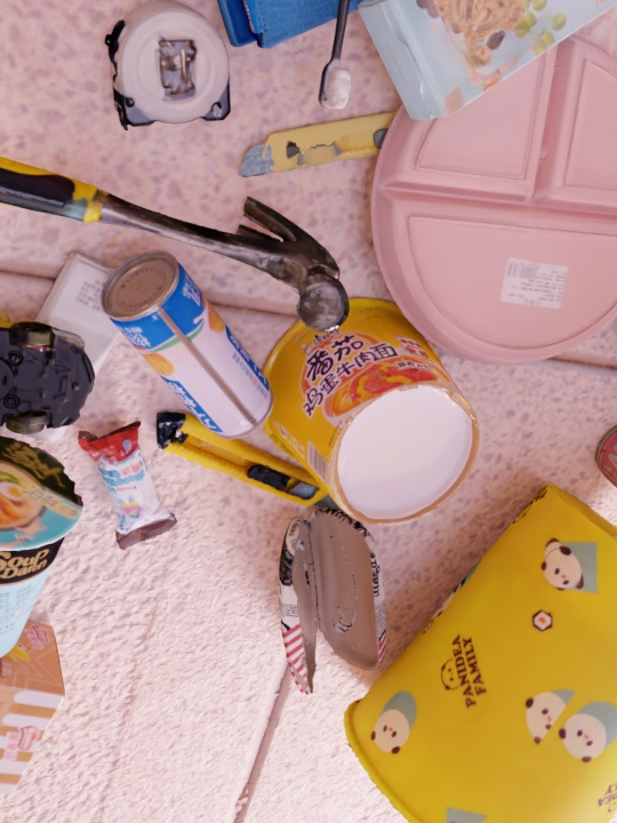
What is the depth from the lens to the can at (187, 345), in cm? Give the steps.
Edges: (121, 264), (254, 430)
Real size across the view ≈ 13.4 cm
Size in pixels = √((254 - 121)² + (430 - 264)²) = 213 px
Focal length ≈ 1050 px
Distance from the camera = focal length × real size / size in pixels = 1050 × 13.4 / 213 = 66.1 cm
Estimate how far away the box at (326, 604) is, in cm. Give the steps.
Edges: (302, 517), (309, 693)
Real size across the view ≈ 13.7 cm
Size in pixels = √((309 - 302)² + (693 - 517)²) = 176 px
Distance from the camera = focal length × real size / size in pixels = 1050 × 13.7 / 176 = 81.7 cm
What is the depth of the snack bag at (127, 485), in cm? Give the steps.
Edges: (84, 430), (129, 547)
Real size across the view ≈ 8.6 cm
Size in pixels = √((129 - 84)² + (547 - 430)²) = 125 px
Distance from the camera = focal length × real size / size in pixels = 1050 × 8.6 / 125 = 72.2 cm
